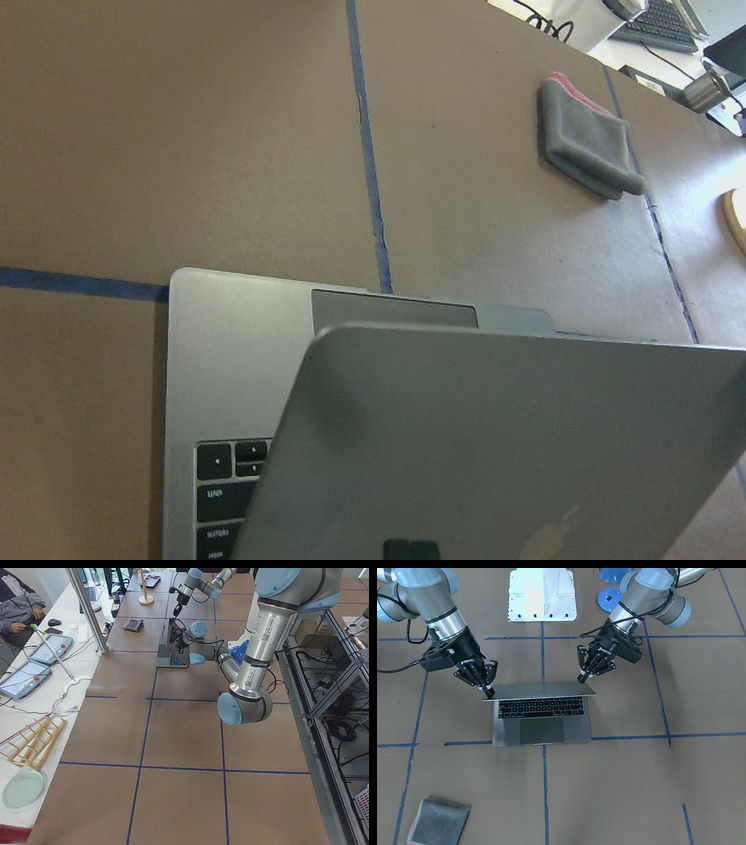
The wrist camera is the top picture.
### If I'm looking through this camera, how far away is the tilted lid at x=500, y=444? Roughly is fine.
20 centimetres

### Need to know if the spot at pixel x=246, y=221 is further from the camera than the spot at pixel x=572, y=291. Write 1 for yes and 0 for no.
0

### The spot at pixel x=237, y=410: less than 60 centimetres from camera? Write 1 for yes and 0 for no.
1

### In terms of distance to the camera, which is greater: the spot at pixel x=531, y=276 or the spot at pixel x=3, y=77?
the spot at pixel x=531, y=276

### How much distance separates the camera from the spot at pixel x=438, y=23? Roughly is fine.
55 centimetres

### How much distance separates the camera from the spot at pixel x=293, y=61? Roughly is fine.
42 centimetres

### Estimate the true distance between the spot at pixel x=3, y=77 and the tilted lid at x=500, y=444. Roughly is fine.
32 centimetres

